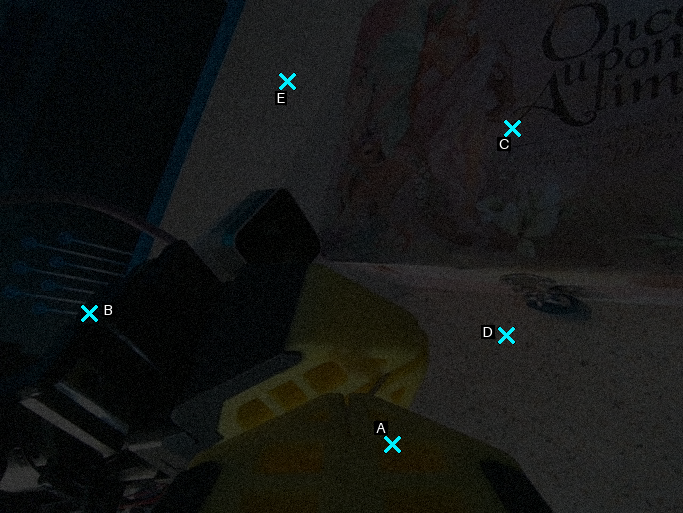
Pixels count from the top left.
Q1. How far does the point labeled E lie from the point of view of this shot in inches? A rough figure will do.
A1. The point labeled E sits about 19 inches away.

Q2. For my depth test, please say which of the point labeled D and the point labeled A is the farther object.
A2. the point labeled D

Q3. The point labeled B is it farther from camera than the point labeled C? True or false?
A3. false

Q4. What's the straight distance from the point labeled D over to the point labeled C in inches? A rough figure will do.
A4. That's roughly 5 inches.

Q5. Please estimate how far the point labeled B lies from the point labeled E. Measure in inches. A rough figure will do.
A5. ~16 inches

